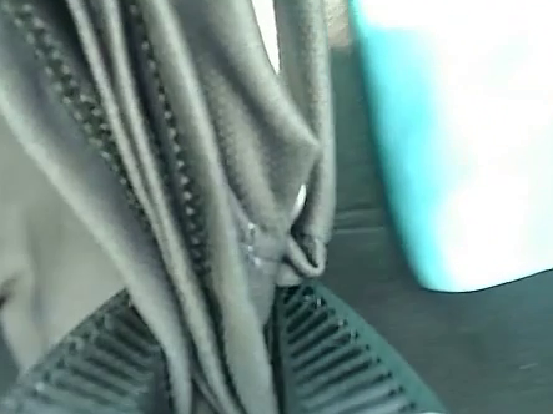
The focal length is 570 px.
- What distance is the spot at (85, 162) from the camera at? Spell it out.
- thirteen centimetres
- I'd like the distance from the camera to the spot at (527, 351). Spell it out.
- twenty-four centimetres
- What's the camera depth reading for the spot at (58, 84)? Spell it out.
- thirteen centimetres
- Depth reading at the spot at (340, 94)? Spell it out.
- twenty centimetres
- What's the camera depth reading for the spot at (18, 75)? Spell it out.
- thirteen centimetres
- Along the viewing direction, how far away is the spot at (245, 137)? Spell it out.
- thirteen centimetres
- What is the direct line distance between the spot at (18, 75) and the spot at (58, 84)? Spell it out.
- one centimetre
